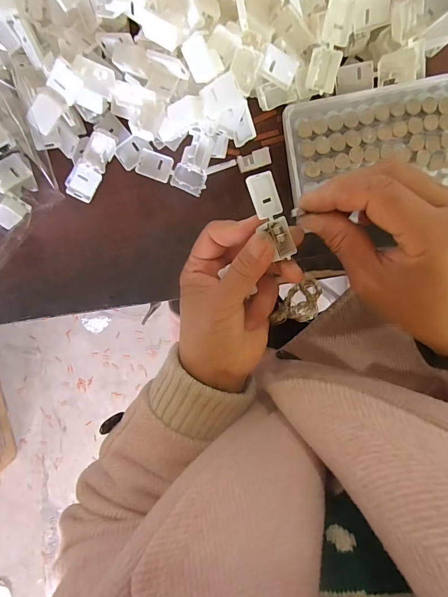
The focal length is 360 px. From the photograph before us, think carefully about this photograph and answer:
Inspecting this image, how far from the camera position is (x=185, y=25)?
22.7 centimetres

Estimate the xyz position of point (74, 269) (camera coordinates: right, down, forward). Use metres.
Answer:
(-0.132, -0.025, 0.315)

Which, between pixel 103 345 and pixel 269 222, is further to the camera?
pixel 103 345

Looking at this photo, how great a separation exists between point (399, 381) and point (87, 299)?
32.8 centimetres

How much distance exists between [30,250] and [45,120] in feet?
0.362

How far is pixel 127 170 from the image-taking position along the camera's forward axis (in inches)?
11.44

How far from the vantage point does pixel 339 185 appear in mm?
192

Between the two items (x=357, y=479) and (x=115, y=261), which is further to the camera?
(x=115, y=261)

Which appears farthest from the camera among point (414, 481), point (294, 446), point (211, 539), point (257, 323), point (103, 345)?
point (103, 345)

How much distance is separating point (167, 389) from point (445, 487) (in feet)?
0.599

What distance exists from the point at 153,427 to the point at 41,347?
931 mm

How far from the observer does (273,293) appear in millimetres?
263

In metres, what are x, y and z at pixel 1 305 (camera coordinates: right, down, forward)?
(-0.198, 0.006, 0.319)

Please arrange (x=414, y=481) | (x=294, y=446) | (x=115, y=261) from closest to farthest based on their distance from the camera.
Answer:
(x=414, y=481), (x=294, y=446), (x=115, y=261)

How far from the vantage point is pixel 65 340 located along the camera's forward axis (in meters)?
1.071

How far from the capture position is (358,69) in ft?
0.865

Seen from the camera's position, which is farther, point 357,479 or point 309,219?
point 309,219

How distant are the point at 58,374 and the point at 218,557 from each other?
103.3 cm

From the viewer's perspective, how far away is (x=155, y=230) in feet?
1.011

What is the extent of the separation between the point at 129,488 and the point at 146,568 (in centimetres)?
10.7

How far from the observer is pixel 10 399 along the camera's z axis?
109.0 centimetres

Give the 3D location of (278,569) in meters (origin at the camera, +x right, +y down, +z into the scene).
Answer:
(0.025, 0.127, 0.168)

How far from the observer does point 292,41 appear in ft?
0.827
